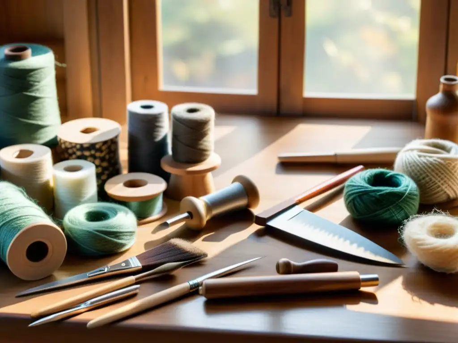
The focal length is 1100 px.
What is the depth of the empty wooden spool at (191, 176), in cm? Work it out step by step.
Edges: (160, 163), (221, 163)
Real span ≈ 6.3 cm
Apparent span = 221 - 160 = 61 px
Depth = focal length × real span / apparent span = 1100 × 6.3 / 61 = 113.6 cm
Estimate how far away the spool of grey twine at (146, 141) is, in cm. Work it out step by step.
Edges: (149, 99), (150, 173)
Real span ≈ 7.8 cm
Apparent span = √((150 - 149)² + (173 - 99)²) = 74 px
Depth = focal length × real span / apparent span = 1100 × 7.8 / 74 = 115.9 cm
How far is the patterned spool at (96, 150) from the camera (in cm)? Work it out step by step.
Edges: (101, 117), (101, 199)
Real span ≈ 8.5 cm
Apparent span = 199 - 117 = 82 px
Depth = focal length × real span / apparent span = 1100 × 8.5 / 82 = 114.0 cm
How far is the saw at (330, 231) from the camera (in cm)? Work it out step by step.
Edges: (256, 215), (360, 171)
Real span ≈ 11.0 cm
Apparent span = √((360 - 256)² + (215 - 171)²) = 113 px
Depth = focal length × real span / apparent span = 1100 × 11.0 / 113 = 107.1 cm
